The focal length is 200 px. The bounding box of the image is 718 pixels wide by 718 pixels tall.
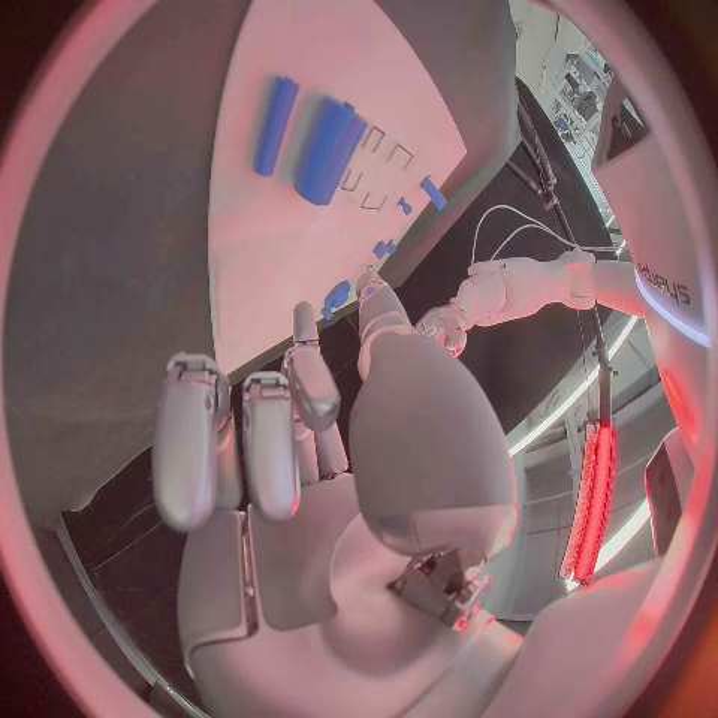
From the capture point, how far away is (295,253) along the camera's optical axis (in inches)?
8.44

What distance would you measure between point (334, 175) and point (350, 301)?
1.313 feet

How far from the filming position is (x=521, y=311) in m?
0.339

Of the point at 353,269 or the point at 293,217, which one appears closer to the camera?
the point at 293,217

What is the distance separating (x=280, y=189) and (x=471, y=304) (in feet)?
1.208

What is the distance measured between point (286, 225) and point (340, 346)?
961mm

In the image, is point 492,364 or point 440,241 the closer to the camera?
point 440,241

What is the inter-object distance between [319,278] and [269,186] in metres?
0.181

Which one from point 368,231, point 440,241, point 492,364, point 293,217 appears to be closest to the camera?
point 293,217

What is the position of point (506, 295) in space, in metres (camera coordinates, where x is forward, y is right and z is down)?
(0.342, 0.324, -0.105)

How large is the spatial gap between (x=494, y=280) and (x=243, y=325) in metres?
0.458

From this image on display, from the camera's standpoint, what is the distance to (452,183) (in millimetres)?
338

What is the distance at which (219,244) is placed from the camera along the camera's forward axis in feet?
0.431

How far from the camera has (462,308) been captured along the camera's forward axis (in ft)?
1.181

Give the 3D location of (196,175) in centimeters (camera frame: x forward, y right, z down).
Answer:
(8.2, -9.4, -8.9)

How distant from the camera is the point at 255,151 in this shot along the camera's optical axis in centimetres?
9.6

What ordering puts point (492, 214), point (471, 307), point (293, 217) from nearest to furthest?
1. point (293, 217)
2. point (471, 307)
3. point (492, 214)

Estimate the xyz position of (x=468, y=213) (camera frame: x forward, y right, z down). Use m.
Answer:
(0.613, 0.444, -0.440)

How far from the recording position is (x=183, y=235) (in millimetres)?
103

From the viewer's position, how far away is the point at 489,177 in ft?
1.515

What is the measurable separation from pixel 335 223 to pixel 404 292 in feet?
2.423

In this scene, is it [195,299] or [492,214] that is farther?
[492,214]

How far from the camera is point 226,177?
0.096 metres
